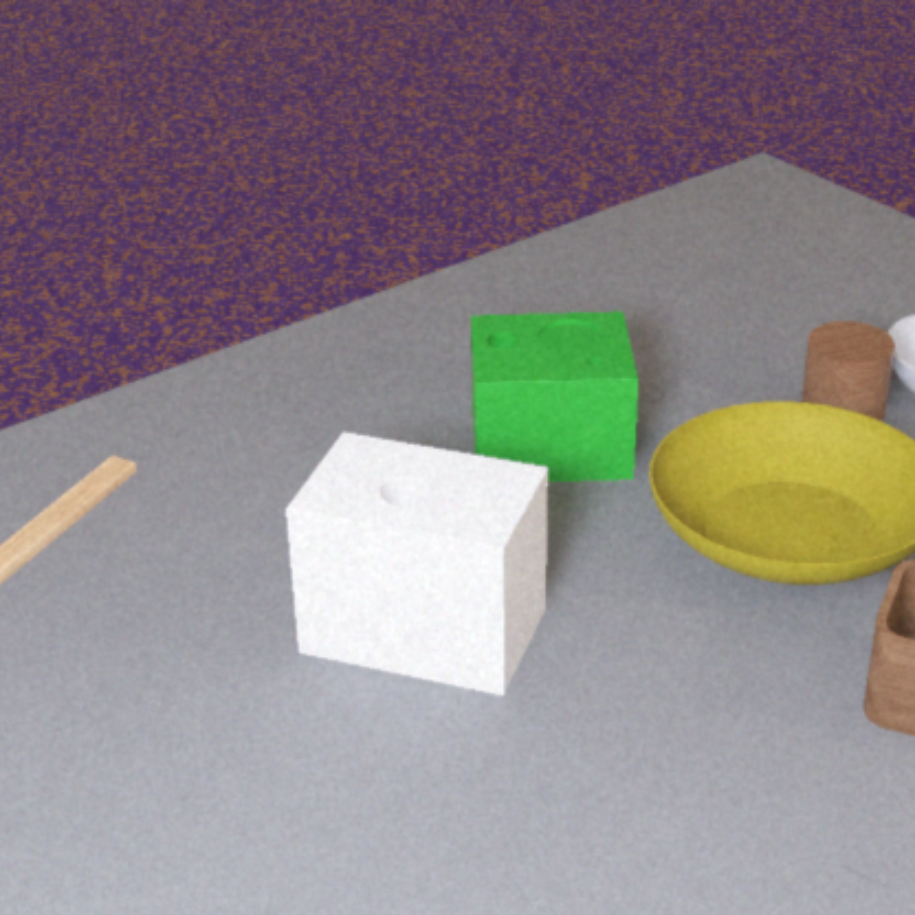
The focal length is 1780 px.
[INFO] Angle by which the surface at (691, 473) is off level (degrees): 40
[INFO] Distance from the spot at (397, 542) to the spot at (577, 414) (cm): 17.8
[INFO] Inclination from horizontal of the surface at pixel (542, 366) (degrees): 0
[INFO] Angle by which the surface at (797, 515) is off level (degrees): 0
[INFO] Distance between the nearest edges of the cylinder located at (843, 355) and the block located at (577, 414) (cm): 9.9
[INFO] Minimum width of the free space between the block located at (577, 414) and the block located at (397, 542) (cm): 9.0
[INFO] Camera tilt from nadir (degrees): 57
